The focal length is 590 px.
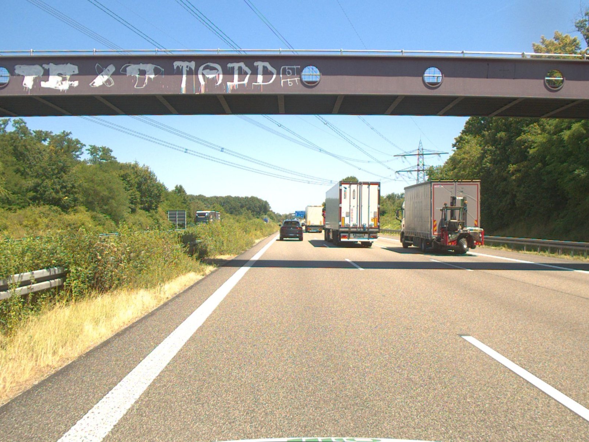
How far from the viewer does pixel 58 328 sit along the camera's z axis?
773 cm

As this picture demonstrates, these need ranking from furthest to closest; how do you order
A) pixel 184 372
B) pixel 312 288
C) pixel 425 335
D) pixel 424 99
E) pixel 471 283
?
1. pixel 424 99
2. pixel 471 283
3. pixel 312 288
4. pixel 425 335
5. pixel 184 372

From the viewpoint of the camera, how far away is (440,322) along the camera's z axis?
370 inches

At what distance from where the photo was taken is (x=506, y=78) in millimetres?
19339

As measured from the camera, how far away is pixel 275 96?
64.1 ft

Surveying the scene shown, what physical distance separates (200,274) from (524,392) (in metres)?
12.7

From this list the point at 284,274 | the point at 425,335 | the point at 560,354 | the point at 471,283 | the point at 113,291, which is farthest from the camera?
the point at 284,274

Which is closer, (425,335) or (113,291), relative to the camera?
(425,335)

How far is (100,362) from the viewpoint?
6562 millimetres

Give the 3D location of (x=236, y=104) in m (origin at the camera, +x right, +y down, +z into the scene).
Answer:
(-2.04, -3.90, 20.97)

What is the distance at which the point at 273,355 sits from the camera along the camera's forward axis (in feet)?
22.4

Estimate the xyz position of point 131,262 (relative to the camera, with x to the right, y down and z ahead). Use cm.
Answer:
(-381, 93, 1394)

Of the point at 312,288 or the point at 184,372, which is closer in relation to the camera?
the point at 184,372

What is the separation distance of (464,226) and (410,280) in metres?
13.7

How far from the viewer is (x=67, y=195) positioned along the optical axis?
76.4 meters

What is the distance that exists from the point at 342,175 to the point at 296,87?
17.4 metres

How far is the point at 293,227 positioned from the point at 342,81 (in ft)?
97.7

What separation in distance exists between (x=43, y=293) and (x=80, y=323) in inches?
84.1

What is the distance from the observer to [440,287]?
14.5 meters

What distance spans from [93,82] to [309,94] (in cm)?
699

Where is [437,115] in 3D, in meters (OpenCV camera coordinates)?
(5.50, -3.85, 22.76)

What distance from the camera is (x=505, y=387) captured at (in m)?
5.64

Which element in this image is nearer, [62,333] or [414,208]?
[62,333]
